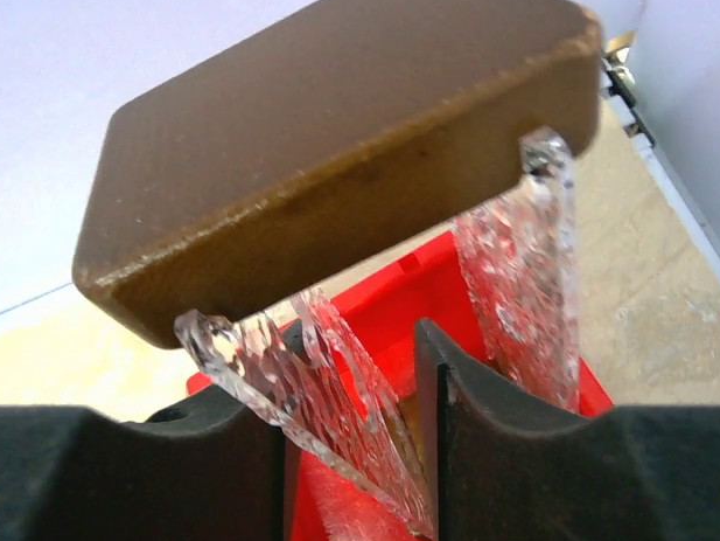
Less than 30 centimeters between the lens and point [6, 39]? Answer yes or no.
yes
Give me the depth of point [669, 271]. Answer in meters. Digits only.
0.227
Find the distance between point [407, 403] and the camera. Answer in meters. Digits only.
0.230
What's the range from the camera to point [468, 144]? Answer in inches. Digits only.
2.6
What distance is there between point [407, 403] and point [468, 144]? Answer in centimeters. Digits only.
18.5
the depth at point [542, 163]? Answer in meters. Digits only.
0.069
